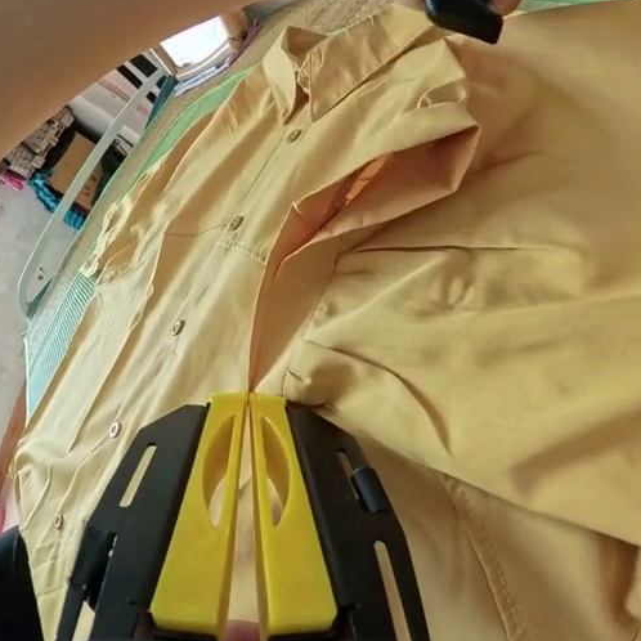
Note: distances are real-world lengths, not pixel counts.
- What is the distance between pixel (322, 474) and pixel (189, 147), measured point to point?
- 49.2 centimeters
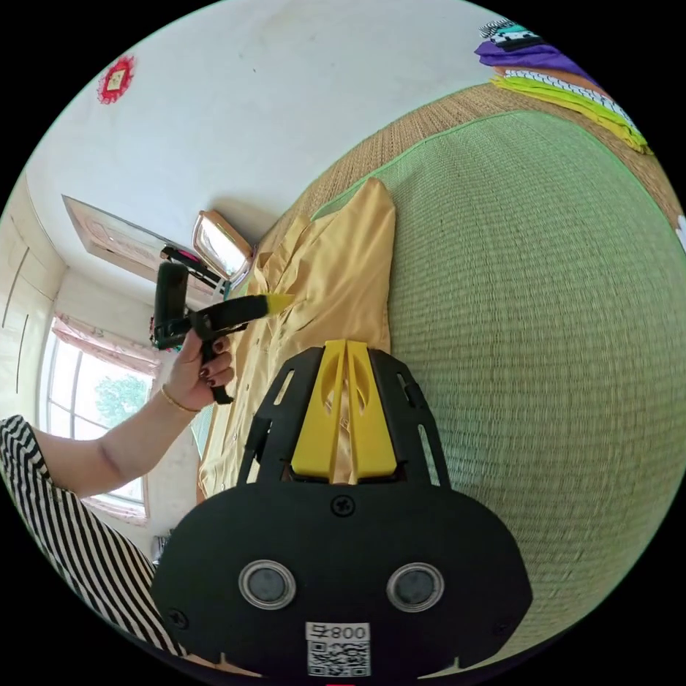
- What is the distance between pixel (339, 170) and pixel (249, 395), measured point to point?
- 57.4 centimeters
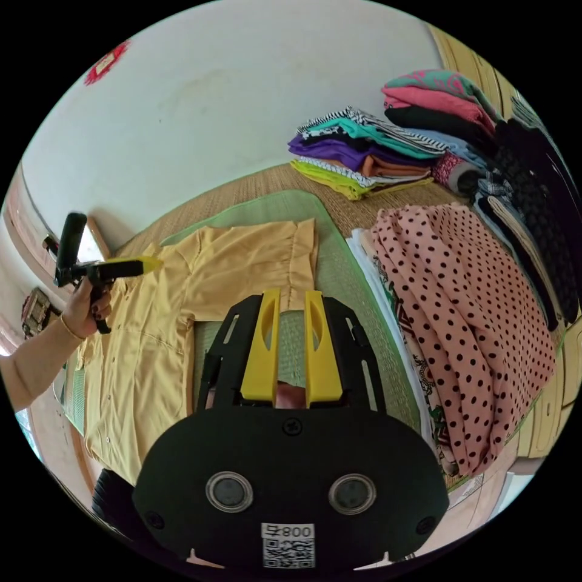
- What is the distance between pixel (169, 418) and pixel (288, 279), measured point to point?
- 31.1 centimeters
